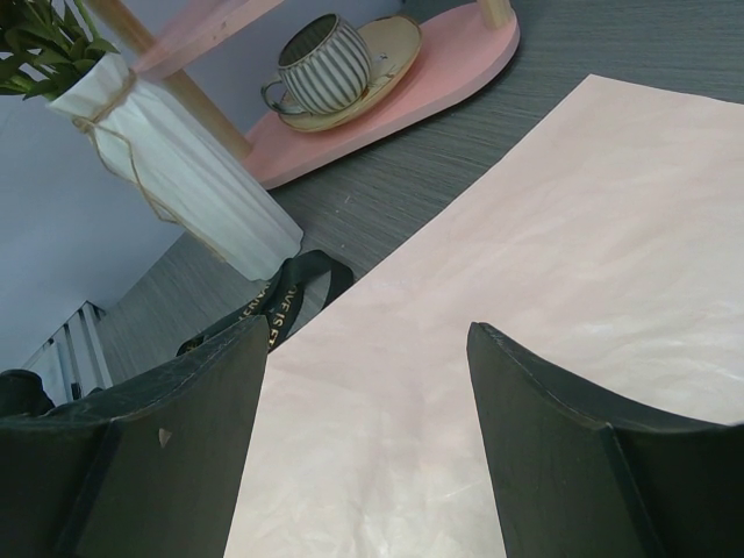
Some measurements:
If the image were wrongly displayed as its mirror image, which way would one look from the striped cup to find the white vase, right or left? right
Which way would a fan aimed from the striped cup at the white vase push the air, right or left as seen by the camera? left
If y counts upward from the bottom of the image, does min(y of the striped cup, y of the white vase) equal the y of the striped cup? no
